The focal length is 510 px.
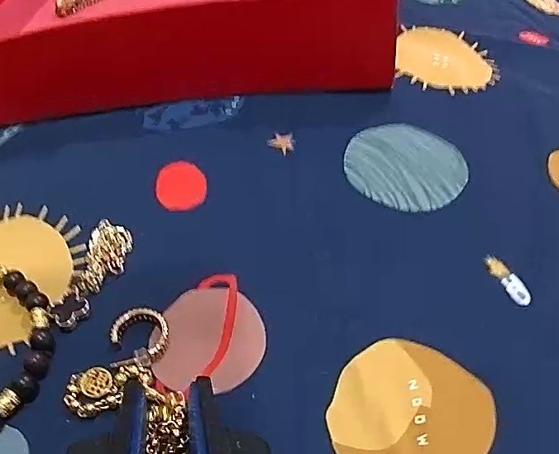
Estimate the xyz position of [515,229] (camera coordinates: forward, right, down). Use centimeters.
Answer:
(17.4, 8.7, -0.1)

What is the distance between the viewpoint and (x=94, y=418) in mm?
130

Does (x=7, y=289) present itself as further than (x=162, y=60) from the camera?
No

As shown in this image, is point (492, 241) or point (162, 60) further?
point (162, 60)

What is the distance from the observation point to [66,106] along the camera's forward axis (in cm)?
22.8

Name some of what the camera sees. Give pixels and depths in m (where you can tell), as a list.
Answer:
- charm (166, 427): 0.122 m
- red tray (166, 64): 0.216 m
- gold hoop earring (141, 328)

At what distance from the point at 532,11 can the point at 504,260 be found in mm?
258

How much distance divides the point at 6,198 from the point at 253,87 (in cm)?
12.1

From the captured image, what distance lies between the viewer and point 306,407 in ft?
0.435

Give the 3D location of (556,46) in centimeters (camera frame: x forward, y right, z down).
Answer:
(28.1, 18.4, -11.6)

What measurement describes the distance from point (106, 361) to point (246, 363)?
4.2 centimetres

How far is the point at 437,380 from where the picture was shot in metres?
0.136

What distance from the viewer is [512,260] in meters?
0.164

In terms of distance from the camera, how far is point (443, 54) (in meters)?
0.263

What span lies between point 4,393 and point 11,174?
115 millimetres

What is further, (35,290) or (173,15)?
(173,15)

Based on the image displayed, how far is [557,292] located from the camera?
0.508 ft

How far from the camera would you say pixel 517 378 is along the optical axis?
13.5 cm
